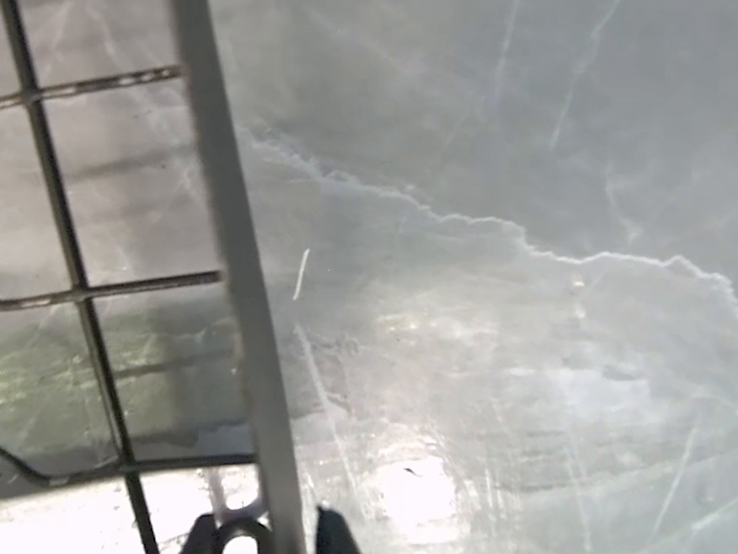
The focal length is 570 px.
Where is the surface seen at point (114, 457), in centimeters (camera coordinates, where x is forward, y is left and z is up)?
(13.6, 6.4, -4.2)

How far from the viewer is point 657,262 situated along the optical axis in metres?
0.149

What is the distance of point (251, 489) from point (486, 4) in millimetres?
121

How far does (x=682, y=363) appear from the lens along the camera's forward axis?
0.513 feet

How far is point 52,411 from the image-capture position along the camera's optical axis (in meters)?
0.130

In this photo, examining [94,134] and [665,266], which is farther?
[665,266]

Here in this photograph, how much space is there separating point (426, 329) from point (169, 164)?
0.071m

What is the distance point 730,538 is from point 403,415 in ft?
0.300

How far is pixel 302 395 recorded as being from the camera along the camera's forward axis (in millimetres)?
141

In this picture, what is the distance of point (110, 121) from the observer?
0.116 metres

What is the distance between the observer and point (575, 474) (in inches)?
6.27

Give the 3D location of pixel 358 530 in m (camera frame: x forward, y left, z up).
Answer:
(0.153, 0.004, -0.060)

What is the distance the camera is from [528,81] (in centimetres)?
13.2

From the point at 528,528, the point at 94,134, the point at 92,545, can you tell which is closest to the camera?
the point at 94,134

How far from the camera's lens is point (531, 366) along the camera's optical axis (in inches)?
5.89

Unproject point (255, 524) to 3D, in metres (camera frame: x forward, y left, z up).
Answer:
(0.141, 0.029, -0.056)

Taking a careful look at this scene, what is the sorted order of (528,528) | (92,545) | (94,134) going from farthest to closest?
(528,528), (92,545), (94,134)

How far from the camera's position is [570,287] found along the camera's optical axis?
14.6 centimetres

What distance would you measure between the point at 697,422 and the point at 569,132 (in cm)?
7.7

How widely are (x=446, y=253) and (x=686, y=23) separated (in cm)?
7.0

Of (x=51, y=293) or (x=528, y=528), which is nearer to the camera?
(x=51, y=293)

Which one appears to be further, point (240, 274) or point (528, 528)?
point (528, 528)

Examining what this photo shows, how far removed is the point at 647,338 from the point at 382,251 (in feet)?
0.223
